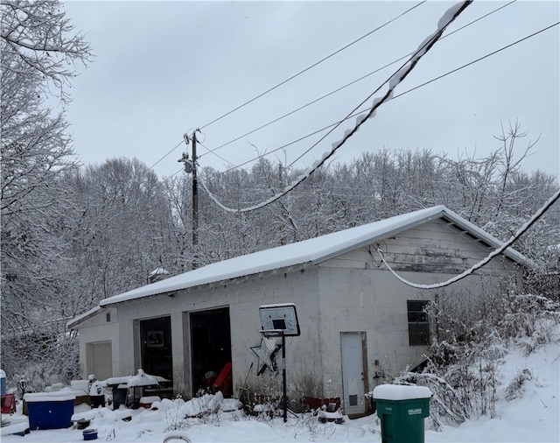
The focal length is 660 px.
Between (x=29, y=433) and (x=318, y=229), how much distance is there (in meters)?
20.8

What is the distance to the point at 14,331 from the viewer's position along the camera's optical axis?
20938mm

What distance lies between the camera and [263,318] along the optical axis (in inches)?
527

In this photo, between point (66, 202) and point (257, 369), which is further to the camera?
point (66, 202)

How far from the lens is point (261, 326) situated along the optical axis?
15219mm

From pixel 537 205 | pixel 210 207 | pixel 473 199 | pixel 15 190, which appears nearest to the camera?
pixel 15 190

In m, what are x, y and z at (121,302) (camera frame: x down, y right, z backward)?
(2.62, -5.13, -21.19)

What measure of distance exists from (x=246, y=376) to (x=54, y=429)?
4393mm

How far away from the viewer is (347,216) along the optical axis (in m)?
35.4

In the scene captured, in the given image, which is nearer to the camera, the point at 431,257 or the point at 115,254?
the point at 431,257

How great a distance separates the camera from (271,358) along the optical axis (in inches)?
573

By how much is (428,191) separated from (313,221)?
5.87m

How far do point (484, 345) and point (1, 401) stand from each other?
12.0 metres

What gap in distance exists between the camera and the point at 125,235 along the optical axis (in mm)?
40938

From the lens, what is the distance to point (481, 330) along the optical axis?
1397 centimetres

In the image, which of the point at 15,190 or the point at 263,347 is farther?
the point at 15,190

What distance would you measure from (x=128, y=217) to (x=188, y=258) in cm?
1284

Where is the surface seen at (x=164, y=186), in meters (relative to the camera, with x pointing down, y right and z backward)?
(-2.44, -8.13, -46.28)

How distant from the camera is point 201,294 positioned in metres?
17.7

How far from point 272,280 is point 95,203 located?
29.0 m

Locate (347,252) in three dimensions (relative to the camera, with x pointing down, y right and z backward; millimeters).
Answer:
(675, 1473, -14234)

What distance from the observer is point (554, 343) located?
39.6 ft

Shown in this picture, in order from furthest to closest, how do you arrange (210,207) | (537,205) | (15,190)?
1. (210,207)
2. (537,205)
3. (15,190)
